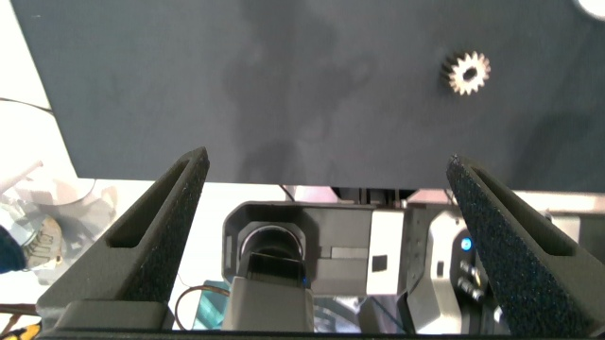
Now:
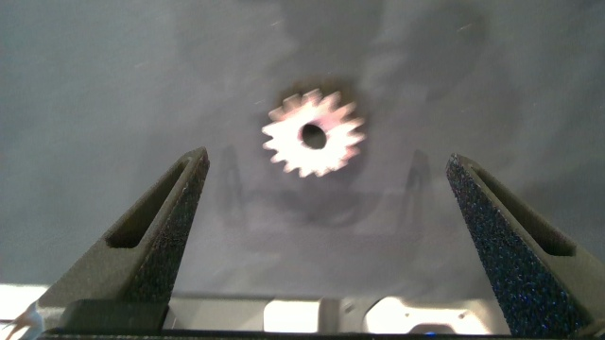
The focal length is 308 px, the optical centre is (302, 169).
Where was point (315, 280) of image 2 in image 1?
[428, 174]
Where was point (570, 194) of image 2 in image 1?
[563, 119]
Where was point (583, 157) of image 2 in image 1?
[570, 98]
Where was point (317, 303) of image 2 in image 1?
[402, 215]
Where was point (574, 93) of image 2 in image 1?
[568, 65]
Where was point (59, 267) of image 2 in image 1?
[278, 162]
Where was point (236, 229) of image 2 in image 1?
[399, 134]
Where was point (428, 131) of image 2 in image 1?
[506, 81]
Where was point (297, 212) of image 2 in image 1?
[434, 124]
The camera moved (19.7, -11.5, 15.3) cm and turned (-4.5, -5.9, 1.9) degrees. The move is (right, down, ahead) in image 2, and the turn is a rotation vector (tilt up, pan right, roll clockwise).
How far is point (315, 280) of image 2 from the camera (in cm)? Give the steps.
Same point in image 1: (428, 174)
Lens distortion: small
With the camera's turn undone = (428, 174) rotated by (4.5, 5.9, -1.9) degrees = (467, 144)
Parallax in x = 467 − 315 = 152 px
Pixels from centre = 467 − 302 = 165 px
Depth = (focal length × move right − pixels from centre × move ahead) / parallax = (308 × 19.7 − 165 × 15.3) / 152 = (6067.6 − 2524.5) / 152 = 3543.1 / 152 = 23.3 cm
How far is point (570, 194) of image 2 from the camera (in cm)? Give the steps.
Same point in image 1: (563, 119)
Lens distortion: small
With the camera's turn undone = (563, 119) rotated by (4.5, 5.9, -1.9) degrees = (626, 77)
Parallax in y = 77 − 194 = -117 px
Pixels from centre = 77 − 169 = -92 px
Depth = (focal length × move down − pixels from centre × move ahead) / parallax = (308 × (-11.5) − (-92) × 15.3) / (-117) = (-3542 − (-1407.6)) / (-117) = -2134.4 / (-117) = 18.2 cm
